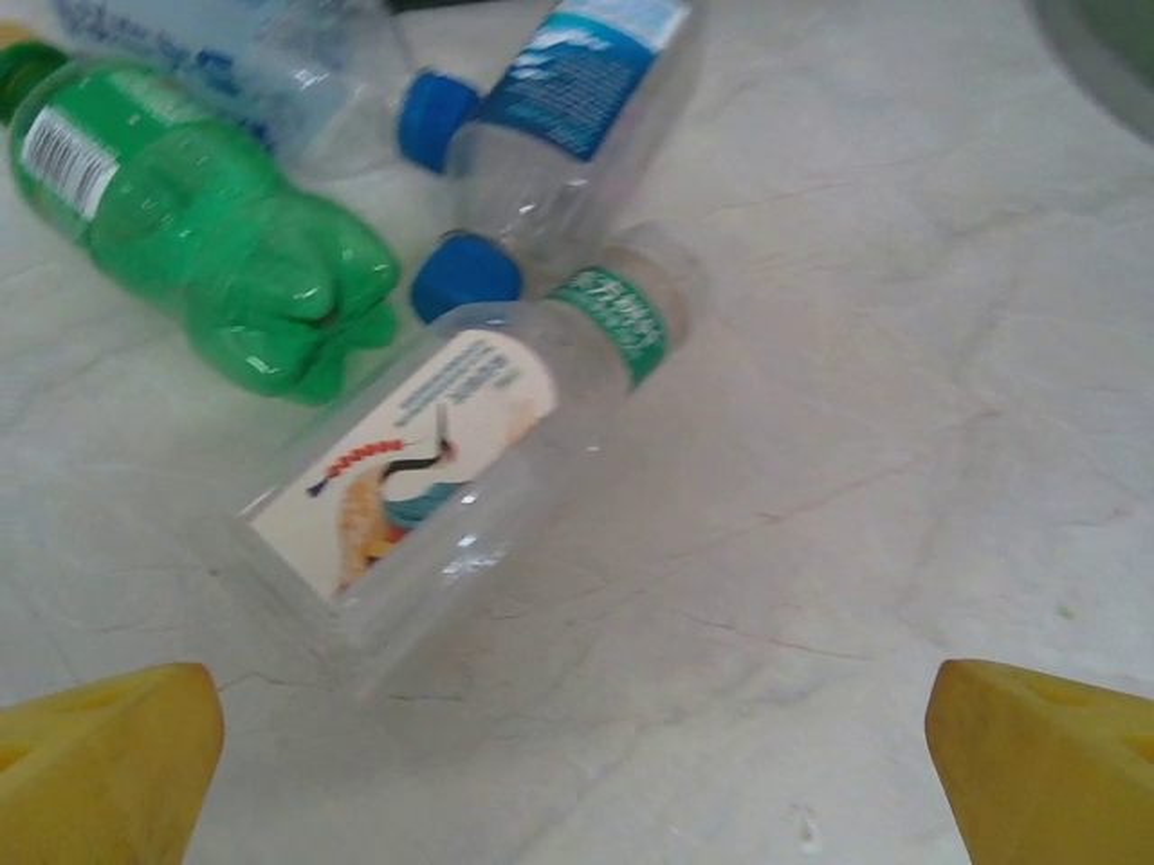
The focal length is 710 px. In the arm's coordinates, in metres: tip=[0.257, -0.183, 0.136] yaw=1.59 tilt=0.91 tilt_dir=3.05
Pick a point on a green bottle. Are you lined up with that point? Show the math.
Green bottle: at (199, 226)
Where the gripper would land, going straight down: (515, 738)
Offset right in the picture ≈ -0.092 m
Offset up in the picture ≈ 0.126 m
Picture right, in the arm's axes = (cos(yaw), sin(yaw)) = (cos(1.59), sin(1.59)) = (-0.019, 1.000)
Picture up, in the arm's axes = (-sin(yaw), cos(yaw)) = (-1.000, -0.019)
Move = offset right · picture right + offset up · picture up = -0.092 · (-0.019, 1.000) + 0.126 · (-1.000, -0.019) = (-0.124, -0.094) m
New position = tip + move = (0.257, -0.183) + (-0.124, -0.094) = (0.133, -0.277) m
Distance to move = √((-0.124)² + (-0.094)²) = 0.156 m
Lined up (within 0.02 m)? 0.156 ≥ 0.02, so no
